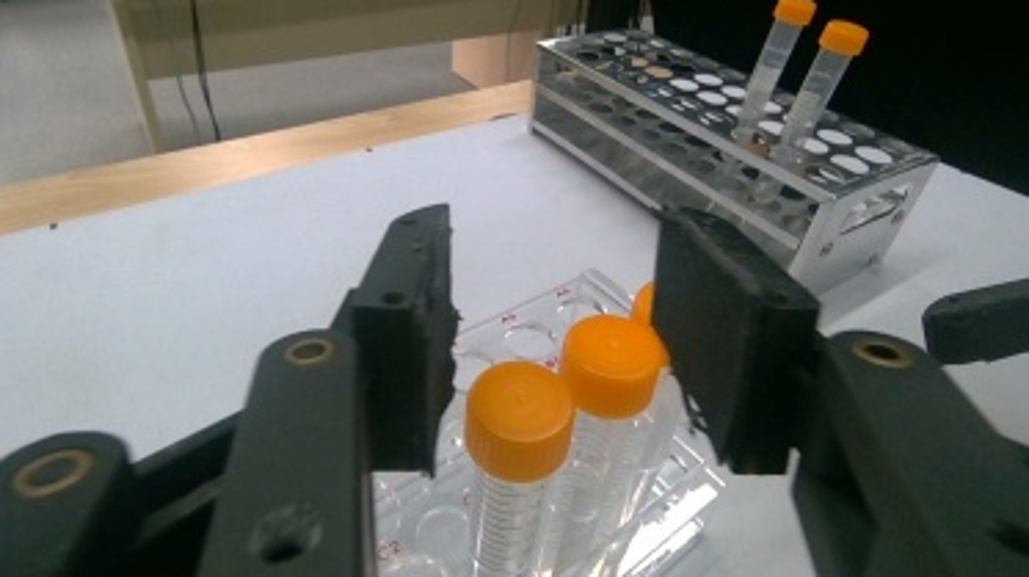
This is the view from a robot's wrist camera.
What's the actual width across the orange cap located at 520,407?
1.9cm
Ranking the perforated rack located at 638,100 and the orange cap located at 520,407 by distance from the camera, which comes out farther?
the perforated rack
Distance, the perforated rack located at 638,100 to the orange cap located at 520,407?
30.0cm
